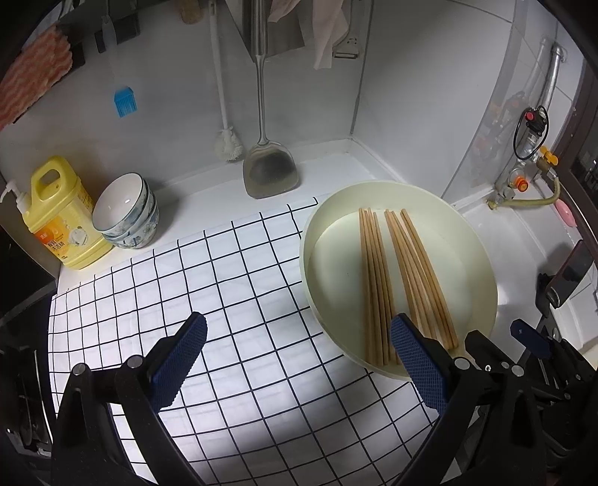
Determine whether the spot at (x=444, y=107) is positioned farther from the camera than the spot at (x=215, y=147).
no
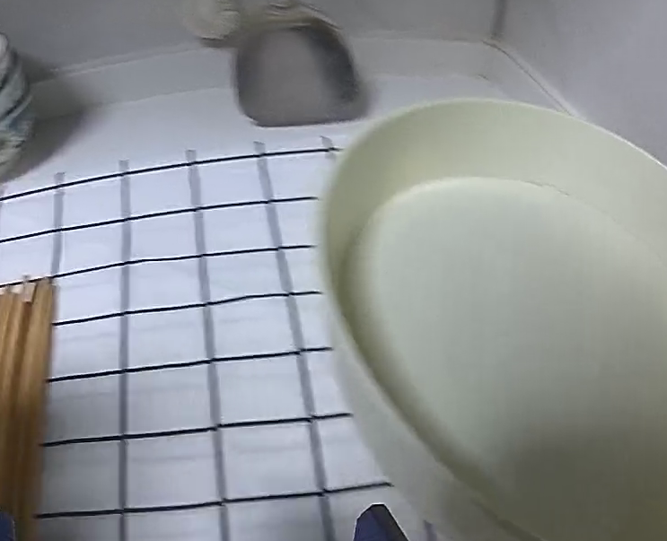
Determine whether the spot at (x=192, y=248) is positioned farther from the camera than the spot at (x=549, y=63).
no
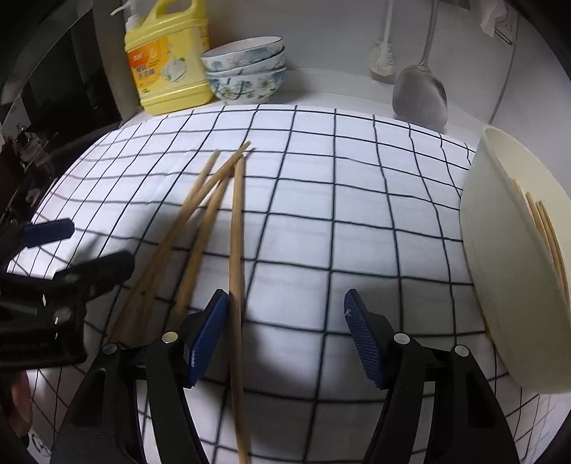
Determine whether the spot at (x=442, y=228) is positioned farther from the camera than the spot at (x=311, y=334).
yes
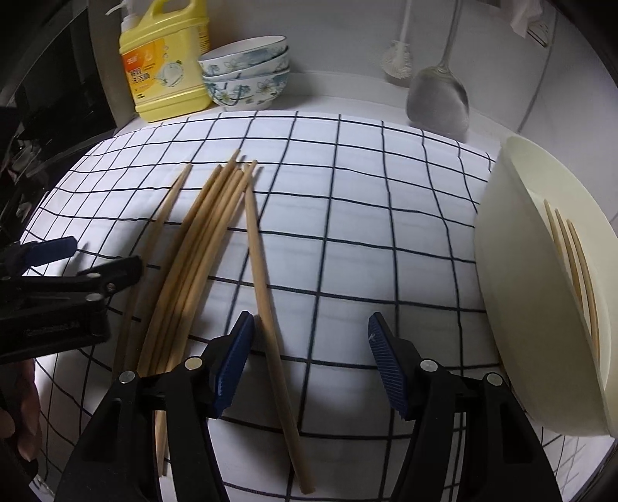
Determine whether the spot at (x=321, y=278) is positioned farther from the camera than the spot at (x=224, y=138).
no
